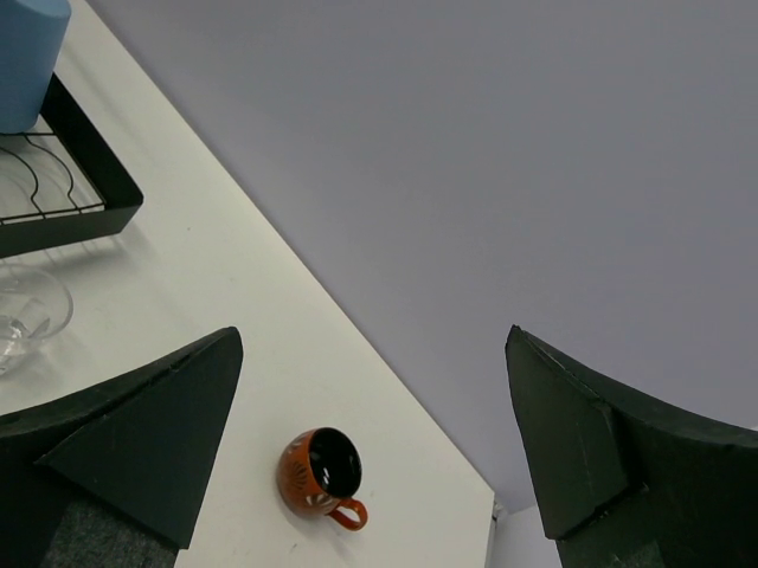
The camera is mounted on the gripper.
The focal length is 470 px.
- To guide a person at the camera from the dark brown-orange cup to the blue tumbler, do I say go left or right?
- left
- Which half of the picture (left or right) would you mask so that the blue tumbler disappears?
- left
